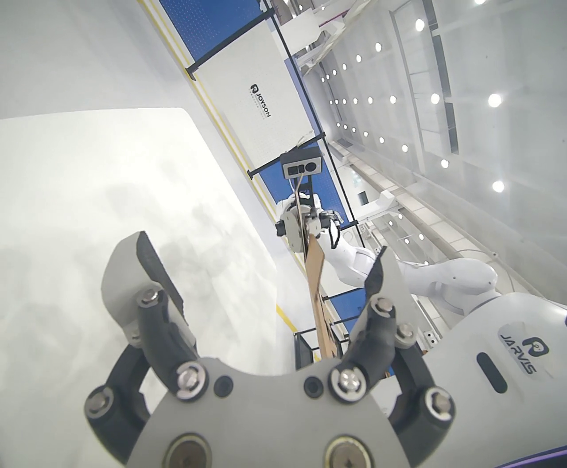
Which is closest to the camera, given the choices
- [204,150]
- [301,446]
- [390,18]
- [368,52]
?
[301,446]

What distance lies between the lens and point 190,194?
433 mm

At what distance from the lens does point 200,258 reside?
39.0 centimetres

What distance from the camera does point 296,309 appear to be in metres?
2.705

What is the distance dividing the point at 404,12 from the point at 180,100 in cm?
475.6

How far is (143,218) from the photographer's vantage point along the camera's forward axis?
298 millimetres

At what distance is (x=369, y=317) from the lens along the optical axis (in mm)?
79

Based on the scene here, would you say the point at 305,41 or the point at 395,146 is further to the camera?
the point at 395,146

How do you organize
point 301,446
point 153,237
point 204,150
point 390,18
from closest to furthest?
point 301,446, point 153,237, point 204,150, point 390,18

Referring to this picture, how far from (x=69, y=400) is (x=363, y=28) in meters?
7.224

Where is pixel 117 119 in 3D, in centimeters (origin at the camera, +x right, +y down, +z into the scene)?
(-23.8, -18.3, 31.3)

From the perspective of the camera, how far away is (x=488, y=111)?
3058 millimetres

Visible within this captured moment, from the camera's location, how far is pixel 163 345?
0.066 meters

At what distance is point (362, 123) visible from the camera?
6247mm

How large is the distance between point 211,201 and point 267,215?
270.4 cm

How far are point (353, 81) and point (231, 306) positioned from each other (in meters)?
7.474

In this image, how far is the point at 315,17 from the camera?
12.546ft

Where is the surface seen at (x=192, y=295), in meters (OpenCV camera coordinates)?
(-0.124, 0.091, 0.332)

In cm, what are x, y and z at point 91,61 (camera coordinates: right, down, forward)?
(-102.9, -100.8, 109.8)

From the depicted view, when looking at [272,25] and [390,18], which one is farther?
[390,18]

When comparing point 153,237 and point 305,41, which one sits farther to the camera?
point 305,41

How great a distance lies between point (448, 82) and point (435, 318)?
15.055ft

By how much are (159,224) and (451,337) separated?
0.600m
